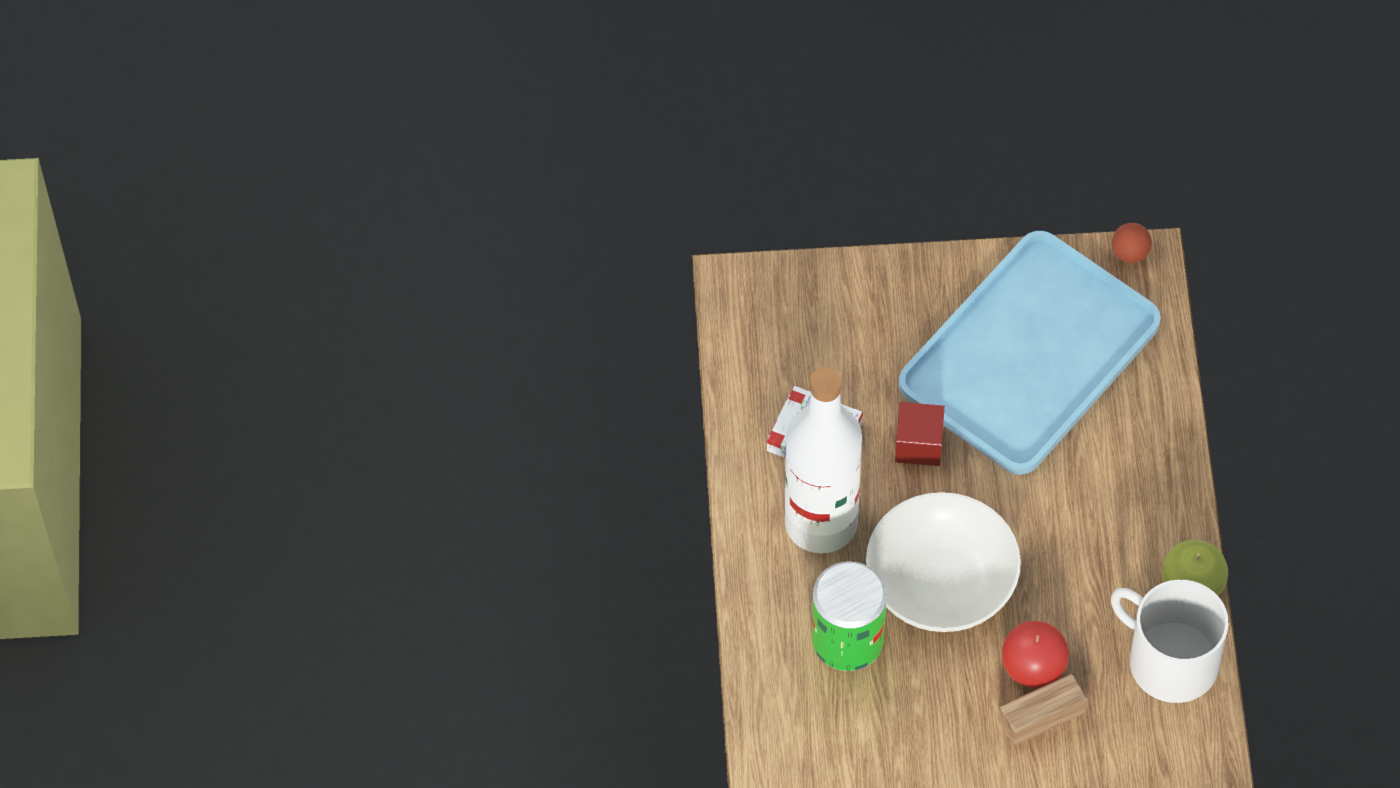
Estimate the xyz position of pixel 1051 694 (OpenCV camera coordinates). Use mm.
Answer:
(355, 303, 4461)

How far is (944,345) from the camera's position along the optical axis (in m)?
4.694

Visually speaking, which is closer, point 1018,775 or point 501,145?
point 1018,775

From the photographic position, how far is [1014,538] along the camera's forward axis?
4.540m

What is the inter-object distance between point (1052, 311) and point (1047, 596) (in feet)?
1.106

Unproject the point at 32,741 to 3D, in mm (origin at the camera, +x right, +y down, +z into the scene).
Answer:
(-832, 433, 5510)

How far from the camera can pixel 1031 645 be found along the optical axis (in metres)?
4.459

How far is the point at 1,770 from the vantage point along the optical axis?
5.492 m

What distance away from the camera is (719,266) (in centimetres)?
474.7

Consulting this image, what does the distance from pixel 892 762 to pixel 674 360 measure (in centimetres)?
138.2

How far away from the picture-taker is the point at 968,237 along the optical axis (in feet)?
19.191

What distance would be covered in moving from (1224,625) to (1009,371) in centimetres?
40.4

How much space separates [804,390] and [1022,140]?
1.361 m

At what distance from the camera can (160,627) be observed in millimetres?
5585

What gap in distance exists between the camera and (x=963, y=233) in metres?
5.852

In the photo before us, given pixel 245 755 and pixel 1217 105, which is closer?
pixel 245 755

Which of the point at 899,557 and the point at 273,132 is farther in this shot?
the point at 273,132
